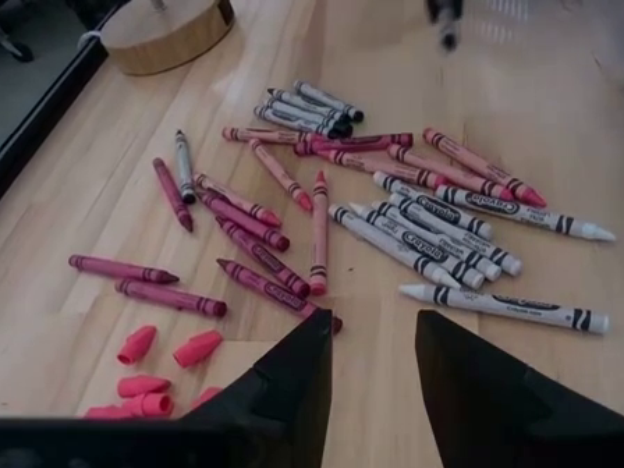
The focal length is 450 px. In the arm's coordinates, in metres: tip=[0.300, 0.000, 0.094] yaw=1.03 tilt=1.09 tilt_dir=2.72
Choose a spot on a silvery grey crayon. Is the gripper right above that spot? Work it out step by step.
Silvery grey crayon: at (580, 319)
Spot straight below the gripper: (420, 461)
Gap right in the image ≈ 0.076 m
Gap up in the image ≈ 0.050 m
Image right, in the arm's axes = (cos(yaw), sin(yaw)) = (cos(1.03), sin(1.03)) = (0.515, 0.857)
Image up, in the arm's axes = (-sin(yaw), cos(yaw)) = (-0.857, 0.515)
Move = gap right × image right + gap up × image up = 0.076 × (0.515, 0.857) + 0.050 × (-0.857, 0.515) = (-0.004, 0.091) m
Goal = tip + move = (0.300, 0.000) + (-0.004, 0.091) = (0.296, 0.091) m
Distance to move = √((-0.004)² + 0.091²) = 0.091 m
Lined up (within 0.02 m)? 0.091 ≥ 0.02, so no
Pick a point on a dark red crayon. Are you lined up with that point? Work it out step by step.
Dark red crayon: at (159, 294)
Spot straight below the gripper: (420, 461)
Gap right in the image ≈ -0.138 m
Gap up in the image ≈ 0.099 m
Image right, in the arm's axes = (cos(yaw), sin(yaw)) = (cos(1.03), sin(1.03)) = (0.515, 0.857)
Image up, in the arm's axes = (-sin(yaw), cos(yaw)) = (-0.857, 0.515)
Move = gap right × image right + gap up × image up = -0.138 × (0.515, 0.857) + 0.099 × (-0.857, 0.515) = (-0.156, -0.067) m
Goal = tip + move = (0.300, 0.000) + (-0.156, -0.067) = (0.144, -0.067) m
Distance to move = √((-0.156)² + (-0.067)²) = 0.170 m
Lined up (within 0.02 m)? 0.170 ≥ 0.02, so no
